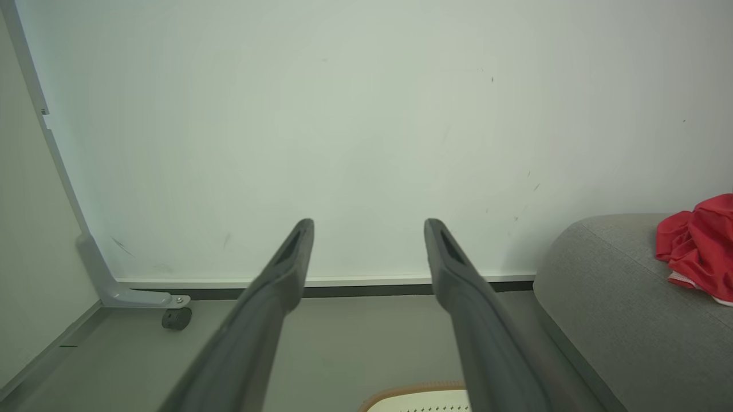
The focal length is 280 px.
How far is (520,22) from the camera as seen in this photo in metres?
0.536

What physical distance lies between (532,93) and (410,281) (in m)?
0.545

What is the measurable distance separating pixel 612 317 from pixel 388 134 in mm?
553

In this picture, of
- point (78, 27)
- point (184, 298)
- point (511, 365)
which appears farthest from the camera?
point (184, 298)

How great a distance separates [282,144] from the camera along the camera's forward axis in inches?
23.29

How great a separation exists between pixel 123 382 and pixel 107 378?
1.55 inches

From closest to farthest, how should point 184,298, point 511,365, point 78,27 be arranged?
point 511,365 < point 78,27 < point 184,298

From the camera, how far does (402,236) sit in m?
0.723

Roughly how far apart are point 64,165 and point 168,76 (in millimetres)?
308

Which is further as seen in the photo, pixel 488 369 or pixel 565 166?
pixel 565 166

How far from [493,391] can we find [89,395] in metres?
0.777

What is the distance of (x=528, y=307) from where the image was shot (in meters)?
0.781

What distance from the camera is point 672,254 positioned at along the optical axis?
0.435 m

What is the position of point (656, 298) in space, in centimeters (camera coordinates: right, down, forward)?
(46.6, 13.3, 42.5)

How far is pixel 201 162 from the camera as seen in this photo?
58.5cm

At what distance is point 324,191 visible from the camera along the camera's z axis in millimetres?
646

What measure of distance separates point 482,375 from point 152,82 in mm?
699

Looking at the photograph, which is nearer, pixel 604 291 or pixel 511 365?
pixel 511 365

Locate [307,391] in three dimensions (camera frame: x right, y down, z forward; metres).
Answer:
(-0.125, 0.354, 0.551)

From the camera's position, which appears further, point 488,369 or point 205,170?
point 205,170

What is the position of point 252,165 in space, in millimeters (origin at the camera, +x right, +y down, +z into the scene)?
(-256, -116, 601)

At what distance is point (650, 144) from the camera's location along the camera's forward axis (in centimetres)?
68.2

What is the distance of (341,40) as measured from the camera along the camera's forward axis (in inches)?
20.54
